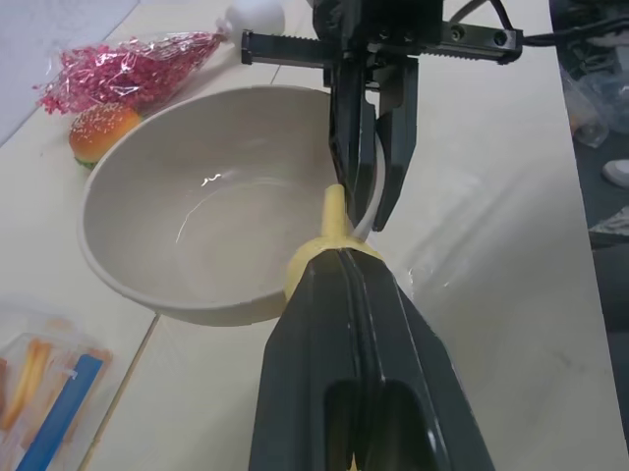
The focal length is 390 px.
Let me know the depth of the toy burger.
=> 44.4 cm.
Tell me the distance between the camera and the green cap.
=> Not in this picture.
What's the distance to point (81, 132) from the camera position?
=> 44.5 cm.
